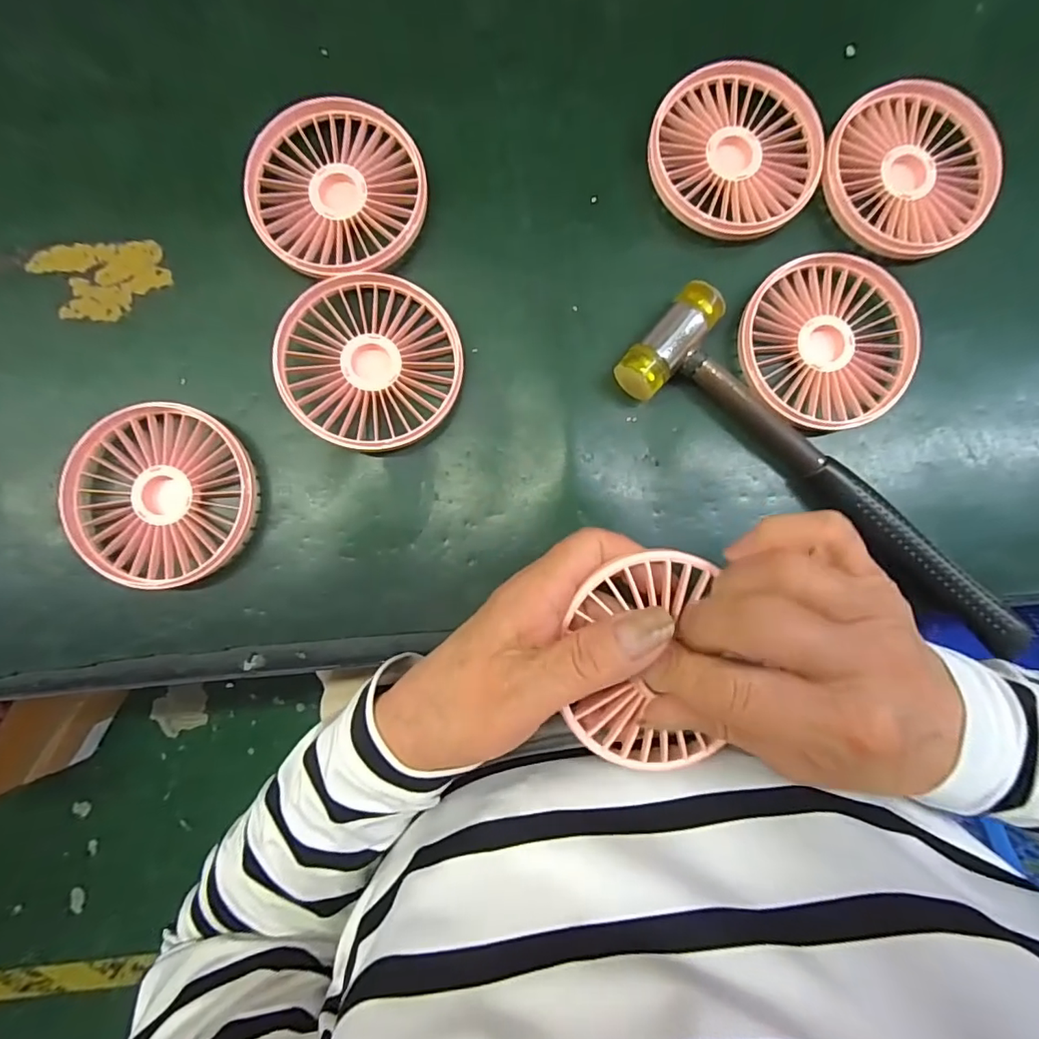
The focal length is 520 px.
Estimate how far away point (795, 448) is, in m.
0.25
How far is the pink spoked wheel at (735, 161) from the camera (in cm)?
27.4
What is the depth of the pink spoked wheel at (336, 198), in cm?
26.9
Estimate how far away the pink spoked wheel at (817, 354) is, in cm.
26.9
